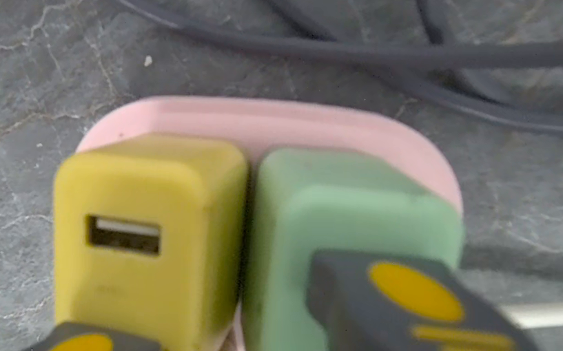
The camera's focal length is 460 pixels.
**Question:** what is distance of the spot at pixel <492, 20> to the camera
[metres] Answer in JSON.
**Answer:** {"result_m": 0.140}

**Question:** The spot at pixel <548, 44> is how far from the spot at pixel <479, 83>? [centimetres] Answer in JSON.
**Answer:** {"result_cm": 1.7}

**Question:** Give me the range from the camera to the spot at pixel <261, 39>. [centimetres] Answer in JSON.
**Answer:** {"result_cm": 13.4}

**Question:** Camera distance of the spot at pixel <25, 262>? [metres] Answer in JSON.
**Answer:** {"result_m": 0.143}

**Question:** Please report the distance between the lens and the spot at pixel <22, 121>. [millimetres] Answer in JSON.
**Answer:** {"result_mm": 136}

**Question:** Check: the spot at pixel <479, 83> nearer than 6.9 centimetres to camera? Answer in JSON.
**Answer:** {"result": false}

